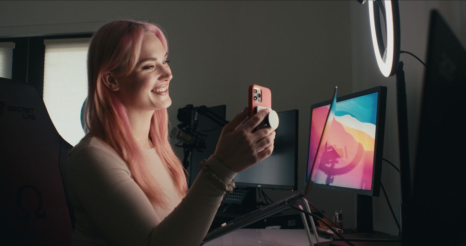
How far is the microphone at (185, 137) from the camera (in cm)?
190.9
